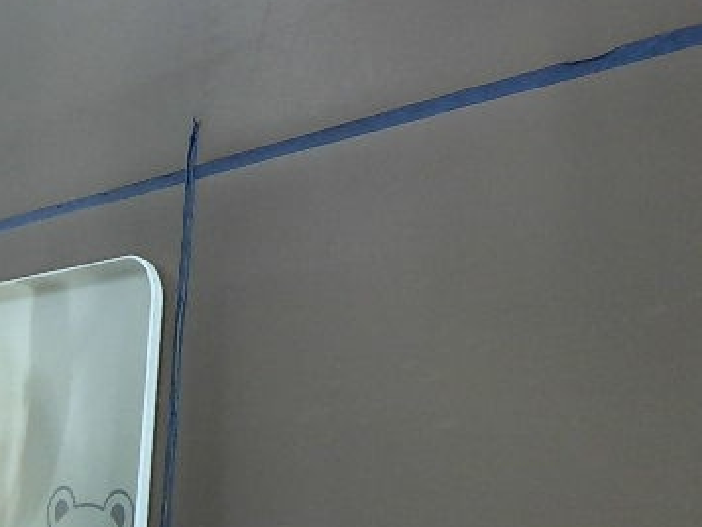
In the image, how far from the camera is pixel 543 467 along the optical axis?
41.5cm

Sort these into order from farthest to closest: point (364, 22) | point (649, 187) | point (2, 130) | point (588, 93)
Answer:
1. point (2, 130)
2. point (364, 22)
3. point (588, 93)
4. point (649, 187)

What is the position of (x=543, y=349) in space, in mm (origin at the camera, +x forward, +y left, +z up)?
(423, -89, -40)

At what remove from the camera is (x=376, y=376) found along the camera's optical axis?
487 millimetres

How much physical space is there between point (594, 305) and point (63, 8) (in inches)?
22.58

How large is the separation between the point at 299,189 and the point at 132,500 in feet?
0.762

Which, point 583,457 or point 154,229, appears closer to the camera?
point 583,457

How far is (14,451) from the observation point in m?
0.710

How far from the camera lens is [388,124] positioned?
20.12 inches

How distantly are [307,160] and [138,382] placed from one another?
19.7 cm

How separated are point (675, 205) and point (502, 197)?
90mm

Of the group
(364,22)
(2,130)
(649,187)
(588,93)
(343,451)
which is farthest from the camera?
(2,130)

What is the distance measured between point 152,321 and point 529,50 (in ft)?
1.017

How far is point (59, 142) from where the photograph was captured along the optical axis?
749 millimetres

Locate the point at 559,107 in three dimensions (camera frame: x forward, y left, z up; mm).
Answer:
(438, -102, 76)

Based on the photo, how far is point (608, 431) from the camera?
1.300 feet

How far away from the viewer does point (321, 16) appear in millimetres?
564

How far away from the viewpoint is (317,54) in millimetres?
561

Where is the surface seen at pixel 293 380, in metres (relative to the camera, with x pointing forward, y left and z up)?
(0.528, 0.033, -0.067)

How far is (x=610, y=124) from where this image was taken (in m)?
0.418

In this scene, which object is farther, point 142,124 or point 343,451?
point 142,124

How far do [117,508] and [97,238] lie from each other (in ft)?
0.650

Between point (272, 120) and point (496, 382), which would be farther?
point (272, 120)
